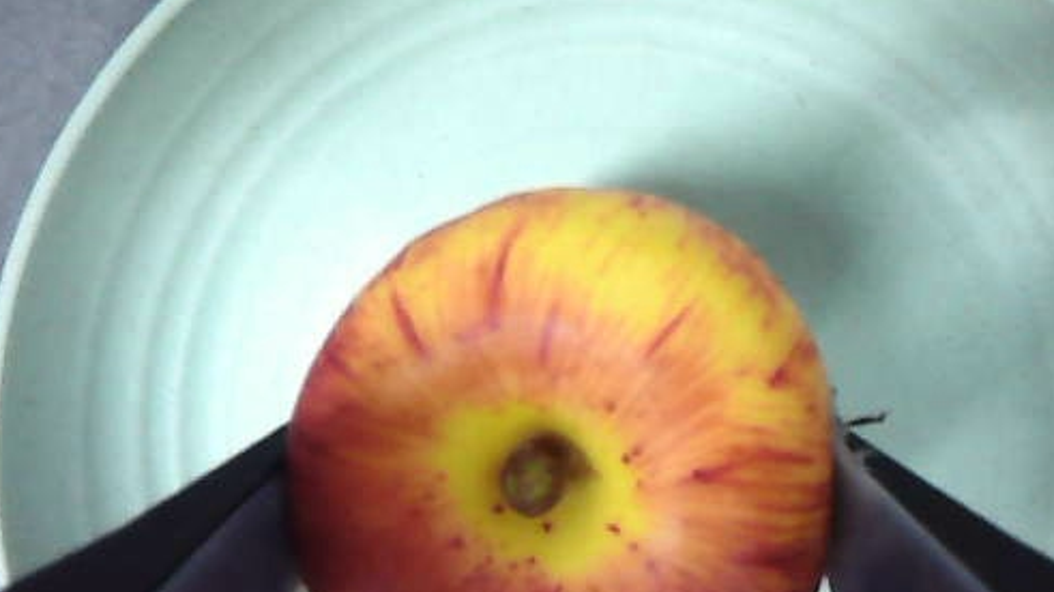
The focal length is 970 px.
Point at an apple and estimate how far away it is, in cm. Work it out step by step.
Pixel: (563, 425)
Edges: (289, 495), (830, 441)
Size in the image = √((830 − 289)² + (495 − 441)²) = 544 px
Real size ≈ 6.2 cm
Distance from the camera = focal length × real size / size in the image = 970 × 6.2 / 544 = 11.1 cm
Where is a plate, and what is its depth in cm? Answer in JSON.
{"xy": [735, 18], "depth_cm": 16.4}
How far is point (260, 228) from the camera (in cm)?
17.3
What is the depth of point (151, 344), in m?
0.17
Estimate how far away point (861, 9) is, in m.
0.16
